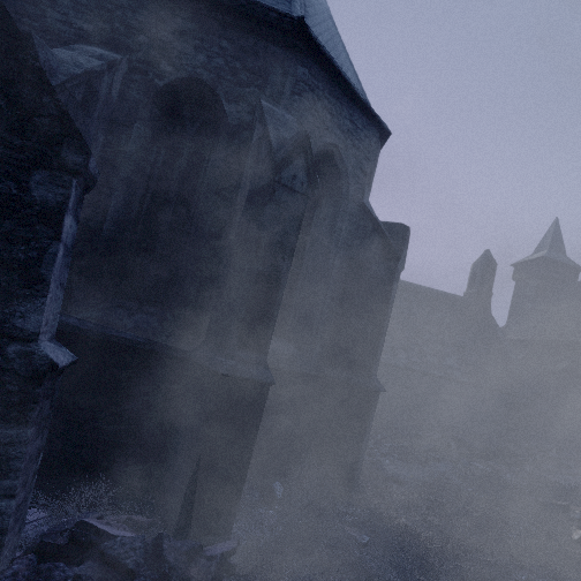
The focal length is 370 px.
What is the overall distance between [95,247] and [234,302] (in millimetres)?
2469

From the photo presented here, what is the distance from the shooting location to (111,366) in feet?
16.1

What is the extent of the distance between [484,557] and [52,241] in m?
7.06

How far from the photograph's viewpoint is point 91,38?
590cm

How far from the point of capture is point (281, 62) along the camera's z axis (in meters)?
6.23

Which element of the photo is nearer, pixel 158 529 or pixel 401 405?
pixel 158 529

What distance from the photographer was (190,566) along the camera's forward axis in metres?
3.58

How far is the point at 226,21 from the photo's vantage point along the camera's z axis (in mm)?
6130

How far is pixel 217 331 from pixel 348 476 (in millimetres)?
3775

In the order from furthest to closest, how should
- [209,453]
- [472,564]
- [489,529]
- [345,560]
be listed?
1. [489,529]
2. [472,564]
3. [345,560]
4. [209,453]

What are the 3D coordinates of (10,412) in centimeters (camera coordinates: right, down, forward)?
(-233, 104, 322)

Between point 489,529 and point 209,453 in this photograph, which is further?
point 489,529

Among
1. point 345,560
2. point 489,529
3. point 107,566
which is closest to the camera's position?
point 107,566

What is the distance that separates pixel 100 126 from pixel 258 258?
323 cm

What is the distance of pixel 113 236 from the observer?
5.75 m

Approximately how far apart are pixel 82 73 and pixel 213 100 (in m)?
1.80

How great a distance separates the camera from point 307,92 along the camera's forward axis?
20.7 ft

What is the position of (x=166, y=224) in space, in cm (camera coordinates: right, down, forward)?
(-190, -100, 601)

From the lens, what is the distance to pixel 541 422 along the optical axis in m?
22.2

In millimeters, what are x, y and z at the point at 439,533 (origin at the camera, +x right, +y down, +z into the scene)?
(2455, 3987, 5583)

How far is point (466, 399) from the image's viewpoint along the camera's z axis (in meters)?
20.0

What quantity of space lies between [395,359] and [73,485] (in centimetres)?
1777

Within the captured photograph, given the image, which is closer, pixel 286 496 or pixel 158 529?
pixel 158 529
